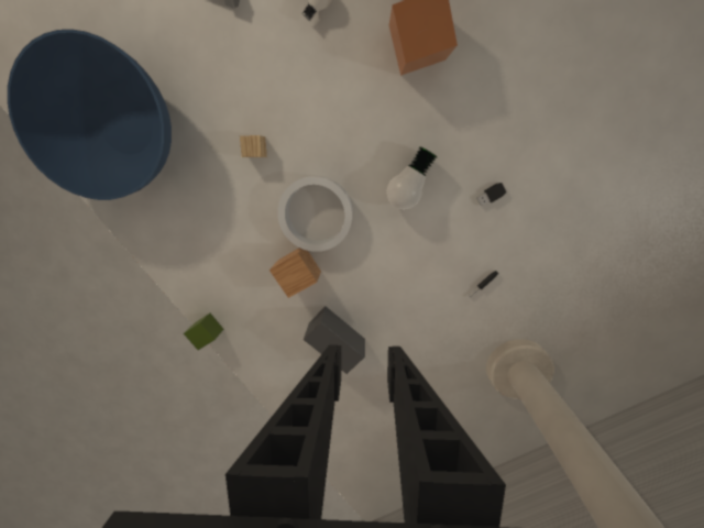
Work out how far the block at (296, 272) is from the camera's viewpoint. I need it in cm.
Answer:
Approximately 42.7 cm.
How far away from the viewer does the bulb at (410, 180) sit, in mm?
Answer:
Approximately 394 mm.
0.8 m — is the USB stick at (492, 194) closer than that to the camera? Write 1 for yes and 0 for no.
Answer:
1
